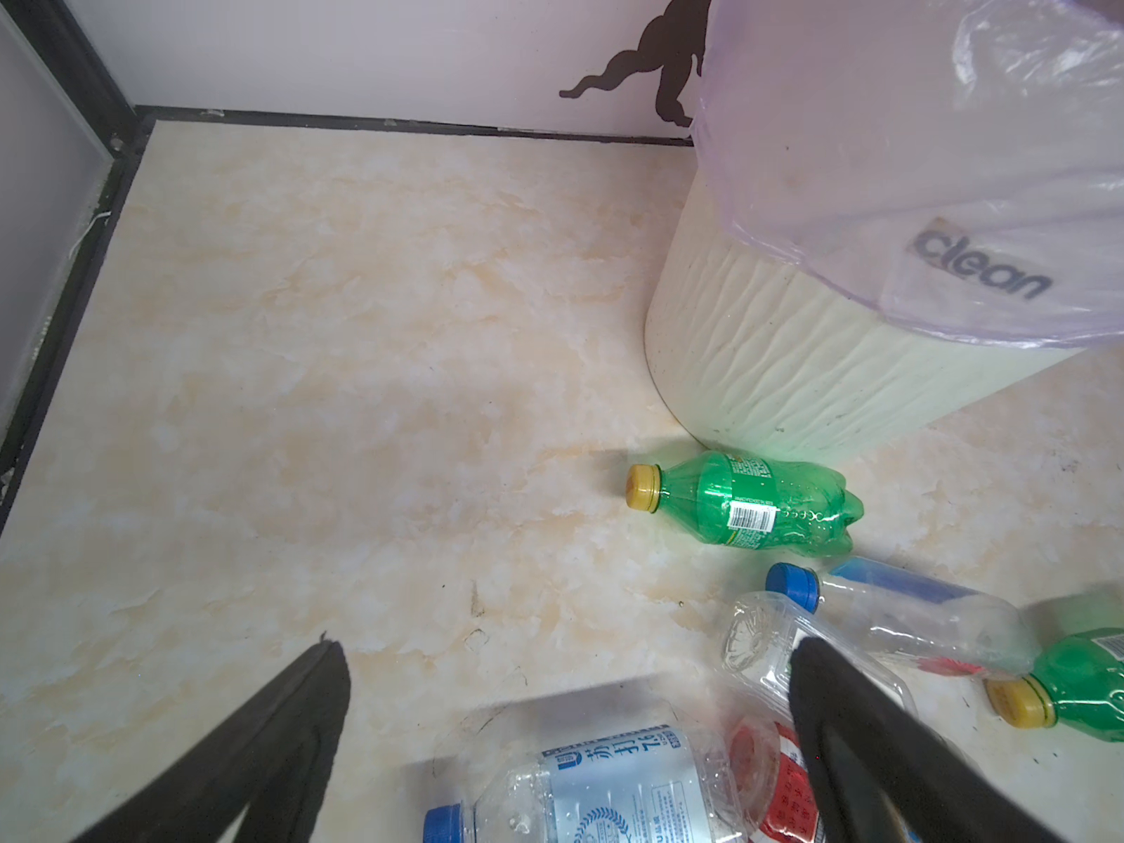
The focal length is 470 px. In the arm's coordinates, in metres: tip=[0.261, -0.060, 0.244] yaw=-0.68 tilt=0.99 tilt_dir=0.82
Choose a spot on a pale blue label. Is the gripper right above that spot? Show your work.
Pale blue label: pixel (624, 780)
Spot straight below the gripper: (516, 684)
Error right in the image ≈ 0.053 m
Error up in the image ≈ -0.040 m
Image right, in the arm's axes = (cos(yaw), sin(yaw)) = (cos(-0.68), sin(-0.68)) = (0.778, -0.629)
Image up, in the arm's axes = (-sin(yaw), cos(yaw)) = (0.629, 0.778)
Move = error right · image right + error up · image up = 0.053 · (0.778, -0.629) + (-0.040) · (0.629, 0.778) = (0.016, -0.064) m
Goal = tip + move = (0.261, -0.060) + (0.016, -0.064) = (0.277, -0.124) m
Length of the move = √(0.016² + (-0.064)²) = 0.066 m
Lined up (within 0.02 m)? 0.066 ≥ 0.02, so no
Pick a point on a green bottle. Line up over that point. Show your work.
Green bottle: pixel (750, 501)
Spot straight below the gripper: (516, 684)
Error right in the image ≈ 0.148 m
Error up in the image ≈ 0.097 m
Image right, in the arm's axes = (cos(yaw), sin(yaw)) = (cos(-0.68), sin(-0.68)) = (0.778, -0.629)
Image up, in the arm's axes = (-sin(yaw), cos(yaw)) = (0.629, 0.778)
Move = error right · image right + error up · image up = 0.148 · (0.778, -0.629) + 0.097 · (0.629, 0.778) = (0.176, -0.018) m
Goal = tip + move = (0.261, -0.060) + (0.176, -0.018) = (0.437, -0.078) m
Length of the move = √(0.176² + (-0.018)²) = 0.177 m
Lined up before moving (within 0.02 m)? 0.177 ≥ 0.02, so no
